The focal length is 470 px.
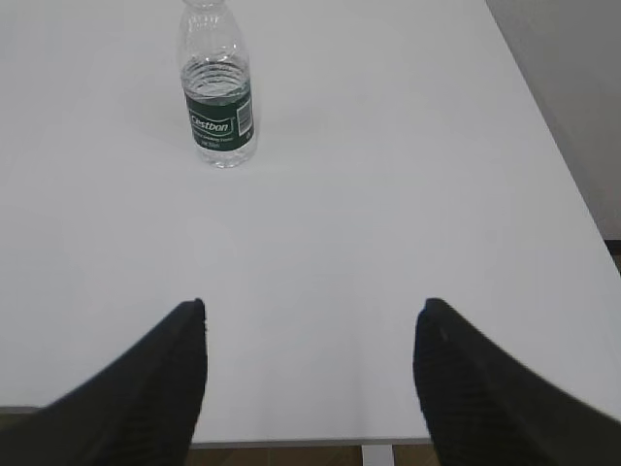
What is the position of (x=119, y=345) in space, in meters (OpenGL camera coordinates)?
(-0.139, -0.093, -0.346)

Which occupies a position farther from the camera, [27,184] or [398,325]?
[27,184]

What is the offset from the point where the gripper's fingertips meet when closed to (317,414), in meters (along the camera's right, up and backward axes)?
(0.005, -0.108, -0.200)

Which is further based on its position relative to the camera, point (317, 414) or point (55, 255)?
point (55, 255)

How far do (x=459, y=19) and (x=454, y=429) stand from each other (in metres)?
0.653

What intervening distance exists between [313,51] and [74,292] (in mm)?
387

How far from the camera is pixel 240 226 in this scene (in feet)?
1.368

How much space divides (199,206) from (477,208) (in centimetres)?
25.5

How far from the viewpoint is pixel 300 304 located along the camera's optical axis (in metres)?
0.372

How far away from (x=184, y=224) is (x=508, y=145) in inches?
13.16

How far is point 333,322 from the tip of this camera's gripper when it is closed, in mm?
249

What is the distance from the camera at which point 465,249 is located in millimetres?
411

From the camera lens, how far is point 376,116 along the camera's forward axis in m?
0.517

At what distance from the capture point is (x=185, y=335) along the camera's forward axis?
9.9 centimetres

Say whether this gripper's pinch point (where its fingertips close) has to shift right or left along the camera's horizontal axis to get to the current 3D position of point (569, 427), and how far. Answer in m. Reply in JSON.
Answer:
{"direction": "right", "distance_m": 0.037}

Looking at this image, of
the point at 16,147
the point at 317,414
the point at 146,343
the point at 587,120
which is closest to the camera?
the point at 146,343

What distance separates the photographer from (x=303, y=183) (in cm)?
45.3

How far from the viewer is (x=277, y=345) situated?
35.0 cm

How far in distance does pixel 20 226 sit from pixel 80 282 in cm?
8.3

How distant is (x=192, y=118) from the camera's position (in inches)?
16.51

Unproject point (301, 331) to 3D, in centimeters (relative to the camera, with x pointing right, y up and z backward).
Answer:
(-0.9, -8.7, -35.8)

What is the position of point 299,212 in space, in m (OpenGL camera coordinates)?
(-0.012, 0.003, -0.430)

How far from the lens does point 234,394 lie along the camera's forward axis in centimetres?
32.7

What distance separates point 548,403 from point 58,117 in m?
0.530

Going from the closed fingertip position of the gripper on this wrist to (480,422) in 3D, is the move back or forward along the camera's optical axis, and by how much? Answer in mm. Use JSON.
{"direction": "back", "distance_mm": 41}

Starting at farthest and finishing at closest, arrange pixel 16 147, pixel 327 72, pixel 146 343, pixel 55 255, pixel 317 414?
pixel 327 72
pixel 16 147
pixel 55 255
pixel 317 414
pixel 146 343
